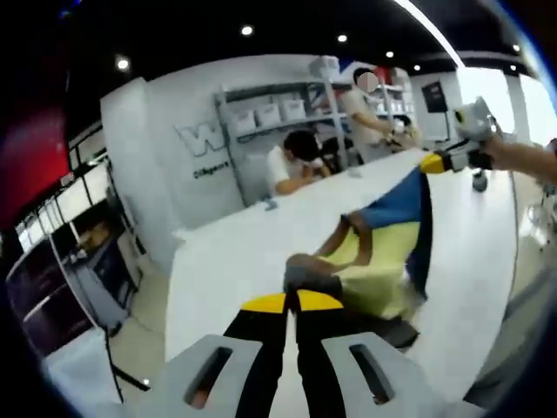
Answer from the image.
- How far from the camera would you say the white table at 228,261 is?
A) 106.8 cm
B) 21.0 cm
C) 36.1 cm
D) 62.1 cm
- D) 62.1 cm
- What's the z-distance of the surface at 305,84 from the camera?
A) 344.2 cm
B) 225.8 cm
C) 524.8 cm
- B) 225.8 cm
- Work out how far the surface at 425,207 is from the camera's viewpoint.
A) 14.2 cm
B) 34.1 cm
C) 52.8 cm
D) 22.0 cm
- D) 22.0 cm
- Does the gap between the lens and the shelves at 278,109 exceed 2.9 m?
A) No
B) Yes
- A) No
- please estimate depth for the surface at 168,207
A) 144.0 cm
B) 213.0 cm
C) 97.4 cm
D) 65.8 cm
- B) 213.0 cm
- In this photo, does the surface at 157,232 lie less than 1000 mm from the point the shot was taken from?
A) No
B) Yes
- A) No
